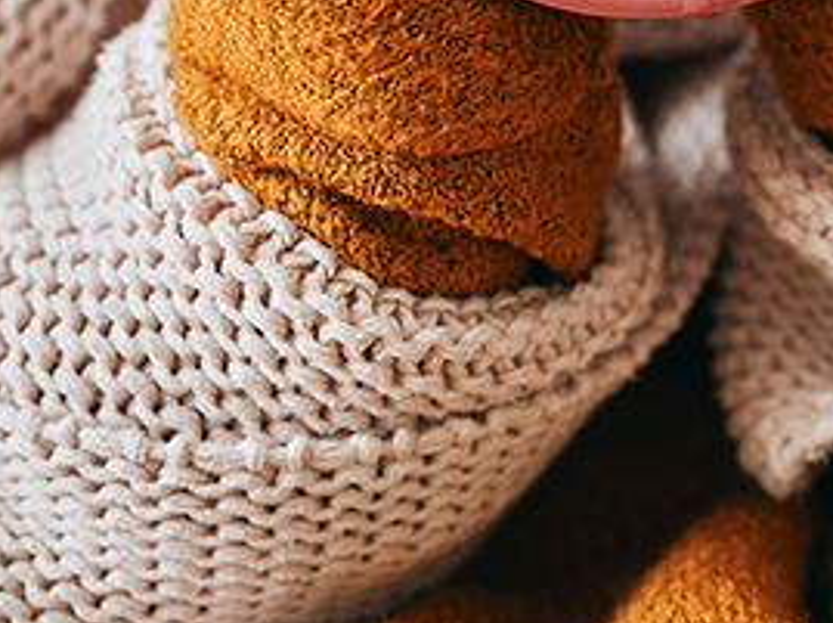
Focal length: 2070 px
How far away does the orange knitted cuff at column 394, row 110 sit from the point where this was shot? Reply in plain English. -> About 33.9 centimeters from the camera.
